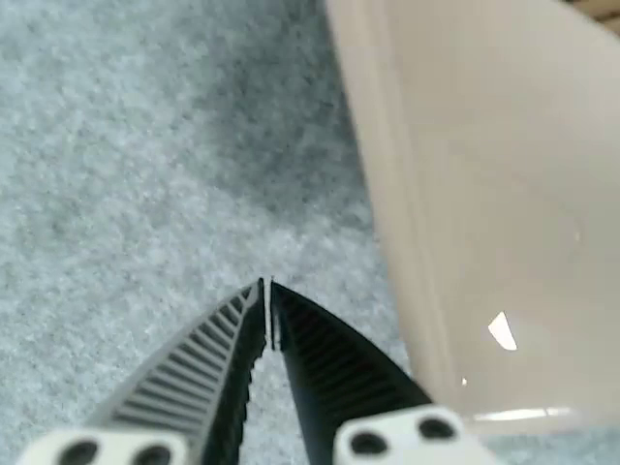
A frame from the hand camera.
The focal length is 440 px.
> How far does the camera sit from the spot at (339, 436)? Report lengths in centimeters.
7.3 cm
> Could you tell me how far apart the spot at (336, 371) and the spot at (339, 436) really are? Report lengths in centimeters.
1.9 cm
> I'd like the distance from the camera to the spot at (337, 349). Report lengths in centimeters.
9.8 cm
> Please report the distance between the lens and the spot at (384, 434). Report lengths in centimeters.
7.2 cm
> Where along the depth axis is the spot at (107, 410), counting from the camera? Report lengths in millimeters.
81 mm
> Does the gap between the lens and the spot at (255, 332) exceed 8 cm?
Yes
